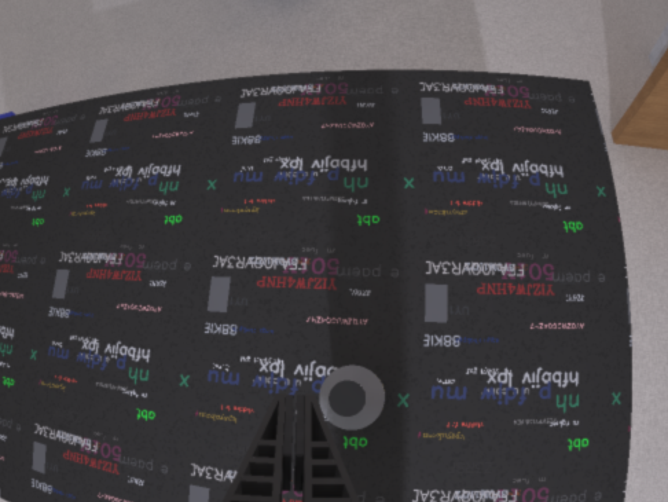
**Question:** how far away is point x=531, y=256 from the bottle near x=352, y=398
(in centimeters) Digits only.
**Answer:** 31.0

**Question:** Depth estimate for the bottle near x=352, y=398, please. (in centimeters) Digits only.
**Answer:** 34.7

**Question:** I want to know how far point x=531, y=256 is from the camera. (in centimeters) Digits only.
**Answer:** 52.2

**Question:** Find which of point x=30, y=169 and point x=35, y=425 lies farther from the camera.
**Answer:** point x=30, y=169

**Question:** Estimate the camera's range to point x=94, y=68. (in centimeters) Digits only.
**Answer:** 196.9

